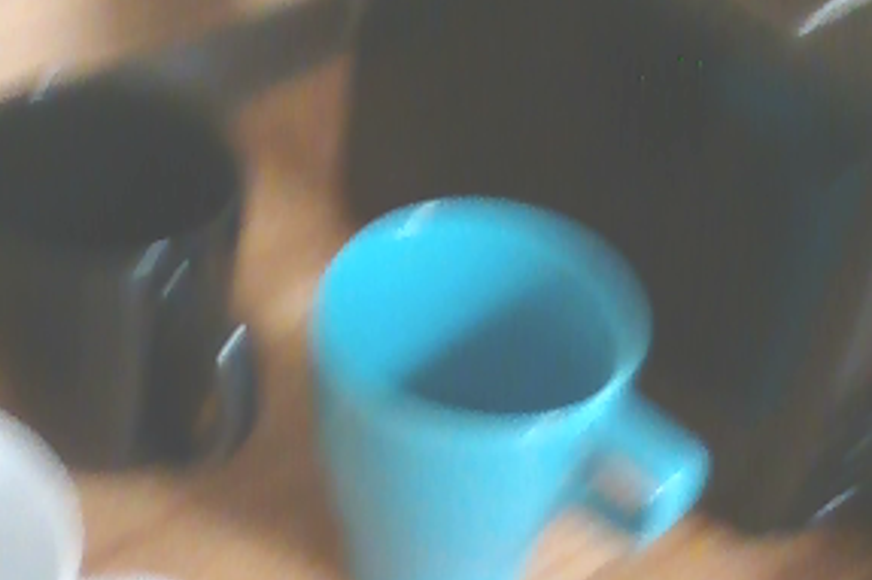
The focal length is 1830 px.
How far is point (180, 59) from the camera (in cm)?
79.9
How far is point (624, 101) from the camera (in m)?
0.514
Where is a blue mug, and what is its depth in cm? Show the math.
Location: (481, 335)
Endpoints: (325, 461), (648, 335)
Apparent size = sqrt((648 - 325)^2 + (461 - 335)^2) = 347 px
Physical size ≈ 9.0 cm
Distance from the camera = focal length * physical size / apparent size = 1830 * 9.0 / 347 = 47.5 cm
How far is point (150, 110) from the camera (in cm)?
56.6
